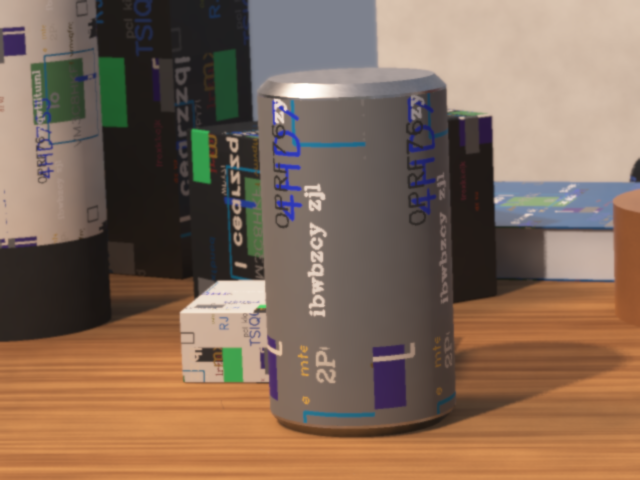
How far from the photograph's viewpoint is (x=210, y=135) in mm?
1048

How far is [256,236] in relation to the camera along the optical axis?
102.7cm

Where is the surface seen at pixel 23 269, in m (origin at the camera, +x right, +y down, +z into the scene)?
(-0.124, 0.012, 1.027)

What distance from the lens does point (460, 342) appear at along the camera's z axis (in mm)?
994

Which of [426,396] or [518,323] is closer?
[426,396]

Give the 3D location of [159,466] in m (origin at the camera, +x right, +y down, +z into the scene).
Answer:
(-0.053, 0.075, 0.813)

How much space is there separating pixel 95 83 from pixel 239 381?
0.180m

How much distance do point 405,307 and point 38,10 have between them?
0.855 ft

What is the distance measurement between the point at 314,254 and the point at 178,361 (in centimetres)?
16.3

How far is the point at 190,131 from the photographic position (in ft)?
3.482

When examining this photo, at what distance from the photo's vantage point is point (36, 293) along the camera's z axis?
103.1cm

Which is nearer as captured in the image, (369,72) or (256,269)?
(369,72)

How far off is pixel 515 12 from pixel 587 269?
106.4cm

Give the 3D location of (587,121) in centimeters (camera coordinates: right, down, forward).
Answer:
(23.7, -10.5, 216.6)

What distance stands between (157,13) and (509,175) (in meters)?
1.068

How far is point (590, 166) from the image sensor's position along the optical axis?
2.172m

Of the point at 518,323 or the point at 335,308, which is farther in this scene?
the point at 518,323

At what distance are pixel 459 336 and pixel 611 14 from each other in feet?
3.881

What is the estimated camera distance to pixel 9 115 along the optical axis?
40.01 inches

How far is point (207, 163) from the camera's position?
105.3cm

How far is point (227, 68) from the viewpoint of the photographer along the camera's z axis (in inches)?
46.54
